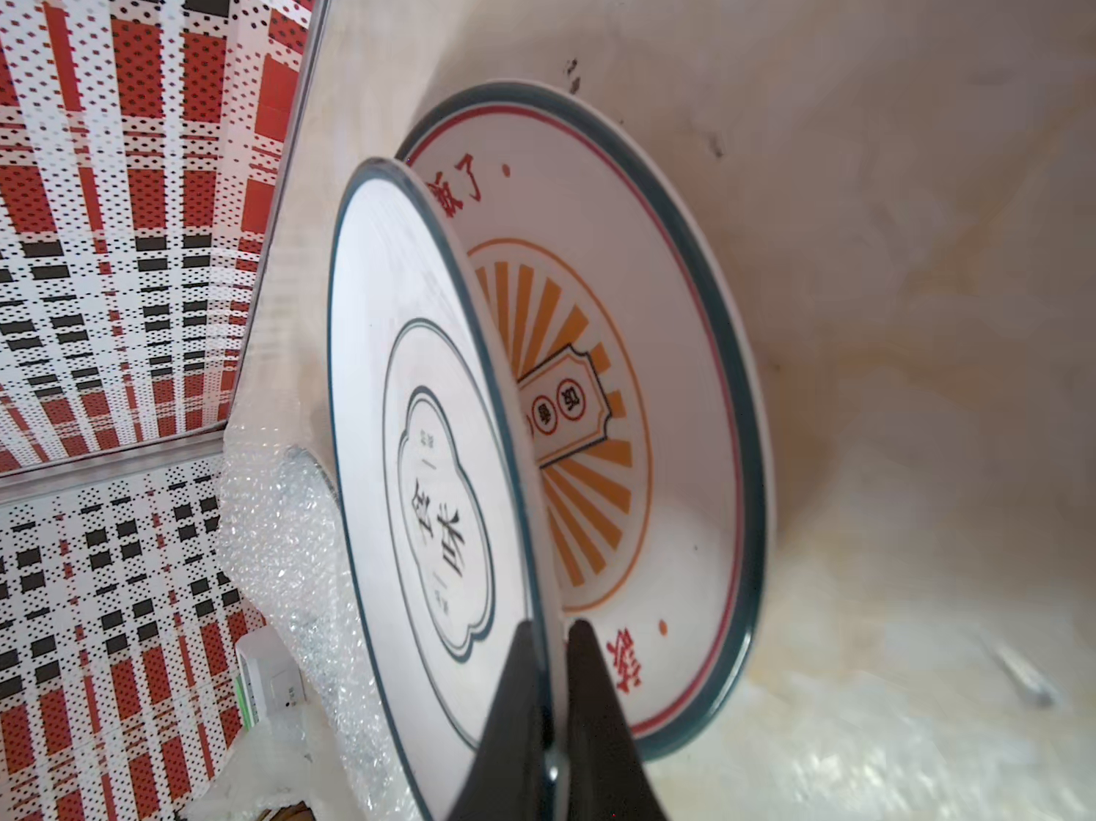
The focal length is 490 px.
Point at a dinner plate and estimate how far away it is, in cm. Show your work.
Position in the image: (618, 329)
Edge pixels: (513, 82), (730, 687)
Size in pixels = √((730 - 513)² + (687 - 82)²) = 643 px
Actual size ≈ 13.9 cm
Depth = focal length × actual size / size in pixels = 490 × 13.9 / 643 = 10.6 cm
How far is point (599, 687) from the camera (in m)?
0.071
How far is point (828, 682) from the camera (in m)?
0.103
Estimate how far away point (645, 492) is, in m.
0.116
